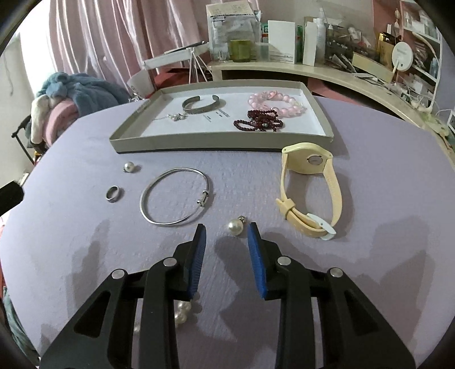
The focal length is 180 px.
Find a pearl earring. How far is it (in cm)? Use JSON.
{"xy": [236, 224], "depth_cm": 13.4}
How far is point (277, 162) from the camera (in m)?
0.180
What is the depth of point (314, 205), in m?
0.143
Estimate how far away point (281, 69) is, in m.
0.492
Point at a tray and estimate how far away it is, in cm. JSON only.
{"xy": [147, 130], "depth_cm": 25.9}
